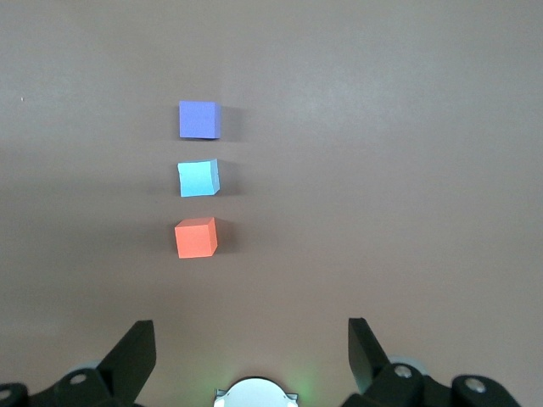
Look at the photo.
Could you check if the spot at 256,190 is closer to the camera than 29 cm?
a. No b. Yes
a
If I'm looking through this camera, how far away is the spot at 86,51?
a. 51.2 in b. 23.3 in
b
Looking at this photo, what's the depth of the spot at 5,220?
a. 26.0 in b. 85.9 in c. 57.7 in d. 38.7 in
a
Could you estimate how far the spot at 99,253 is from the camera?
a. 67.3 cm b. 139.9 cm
a
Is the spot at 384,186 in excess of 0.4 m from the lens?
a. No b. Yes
b
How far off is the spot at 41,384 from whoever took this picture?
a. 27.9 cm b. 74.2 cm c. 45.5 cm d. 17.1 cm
b
